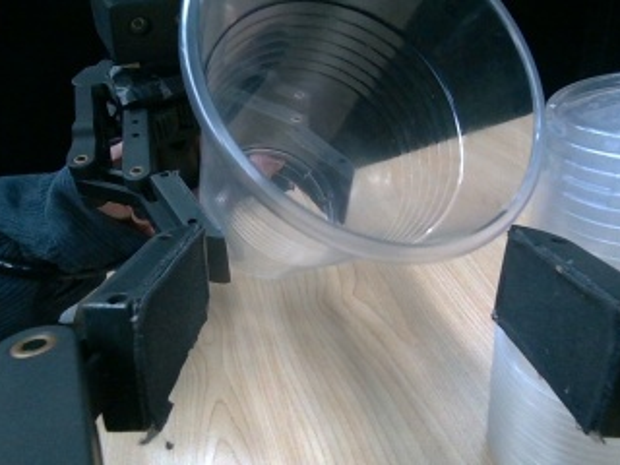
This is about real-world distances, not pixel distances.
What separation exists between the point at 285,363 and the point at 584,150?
0.234 meters

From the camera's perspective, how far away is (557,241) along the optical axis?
0.090 m

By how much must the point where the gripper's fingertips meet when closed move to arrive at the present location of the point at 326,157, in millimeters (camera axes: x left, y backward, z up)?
(3, -49, 35)

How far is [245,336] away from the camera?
32.3 cm

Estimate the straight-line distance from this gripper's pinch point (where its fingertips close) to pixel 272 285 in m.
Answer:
0.258

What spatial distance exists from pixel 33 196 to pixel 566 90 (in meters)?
0.285

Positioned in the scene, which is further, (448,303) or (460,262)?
(460,262)

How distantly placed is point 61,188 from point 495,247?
317 millimetres

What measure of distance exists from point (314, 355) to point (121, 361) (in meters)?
0.243

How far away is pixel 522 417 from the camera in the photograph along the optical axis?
0.535 ft

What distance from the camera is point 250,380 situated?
0.287 meters

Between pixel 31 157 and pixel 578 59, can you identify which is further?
pixel 578 59

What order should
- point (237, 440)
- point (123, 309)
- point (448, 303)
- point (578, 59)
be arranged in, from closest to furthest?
point (123, 309) → point (237, 440) → point (448, 303) → point (578, 59)

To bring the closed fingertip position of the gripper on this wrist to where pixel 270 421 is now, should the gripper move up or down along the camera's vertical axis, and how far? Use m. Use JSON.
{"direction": "down", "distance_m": 0.110}

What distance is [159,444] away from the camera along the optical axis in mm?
261

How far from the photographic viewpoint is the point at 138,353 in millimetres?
63

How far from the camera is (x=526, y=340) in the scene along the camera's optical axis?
9.0 cm

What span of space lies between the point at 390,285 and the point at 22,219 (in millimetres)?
258

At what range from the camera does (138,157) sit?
154mm

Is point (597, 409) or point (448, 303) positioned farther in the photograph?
point (448, 303)

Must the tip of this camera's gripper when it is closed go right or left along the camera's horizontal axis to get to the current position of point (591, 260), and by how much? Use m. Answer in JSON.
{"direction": "right", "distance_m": 0.045}

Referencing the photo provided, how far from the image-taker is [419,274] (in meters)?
0.338

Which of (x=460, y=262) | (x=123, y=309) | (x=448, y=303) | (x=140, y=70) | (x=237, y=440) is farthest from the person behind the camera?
(x=460, y=262)

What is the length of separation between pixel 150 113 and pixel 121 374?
5.91 inches

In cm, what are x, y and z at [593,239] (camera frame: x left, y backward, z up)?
(-7.8, -11.5, -0.2)

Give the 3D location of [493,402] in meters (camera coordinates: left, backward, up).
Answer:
(-0.083, -0.189, -0.076)

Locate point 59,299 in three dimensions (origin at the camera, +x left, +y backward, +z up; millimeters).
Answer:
(169, -282, -45)
